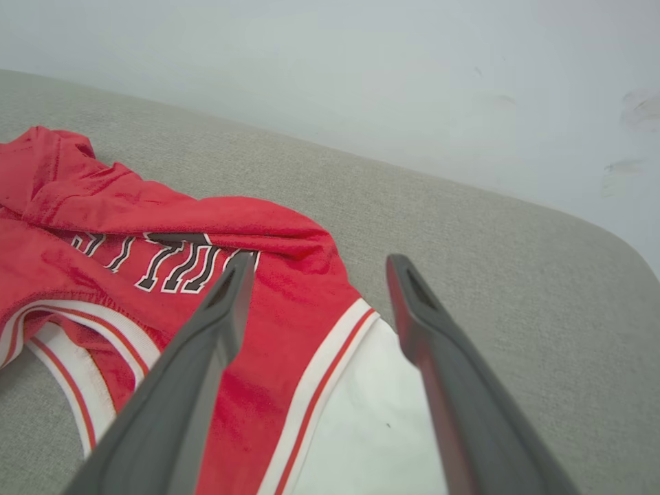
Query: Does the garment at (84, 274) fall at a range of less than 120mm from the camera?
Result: No
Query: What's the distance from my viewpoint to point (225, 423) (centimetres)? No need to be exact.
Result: Point (225, 423) appears at a camera distance of 19cm.
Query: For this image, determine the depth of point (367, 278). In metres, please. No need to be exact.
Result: From the lens, point (367, 278) is about 0.29m away.
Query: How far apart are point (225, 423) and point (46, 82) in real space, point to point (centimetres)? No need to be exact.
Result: The real-world distance between point (225, 423) and point (46, 82) is approximately 60cm.
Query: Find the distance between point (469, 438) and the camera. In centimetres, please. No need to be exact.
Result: Seen from the camera, point (469, 438) lies at a depth of 6cm.
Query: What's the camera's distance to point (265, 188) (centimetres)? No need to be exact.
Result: The range from the camera to point (265, 188) is 35cm.
